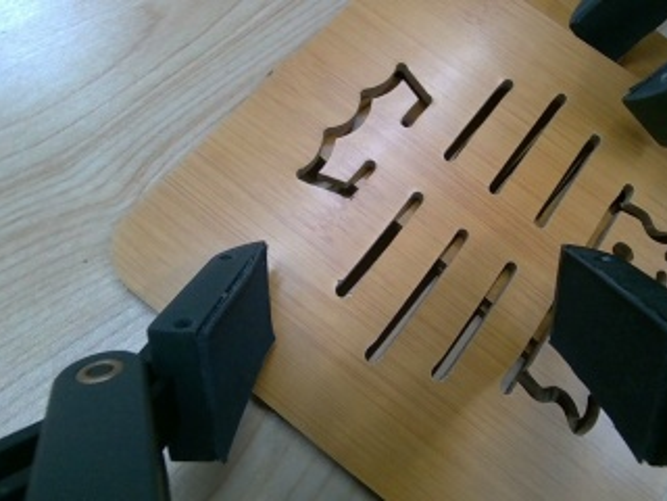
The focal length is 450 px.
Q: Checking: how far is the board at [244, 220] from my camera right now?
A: around 10.3 centimeters
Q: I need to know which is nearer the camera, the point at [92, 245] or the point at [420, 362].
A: the point at [420, 362]
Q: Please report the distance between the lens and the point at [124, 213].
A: around 11.7 centimeters
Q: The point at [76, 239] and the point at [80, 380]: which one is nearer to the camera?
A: the point at [80, 380]
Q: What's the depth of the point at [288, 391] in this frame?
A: around 9.1 centimeters
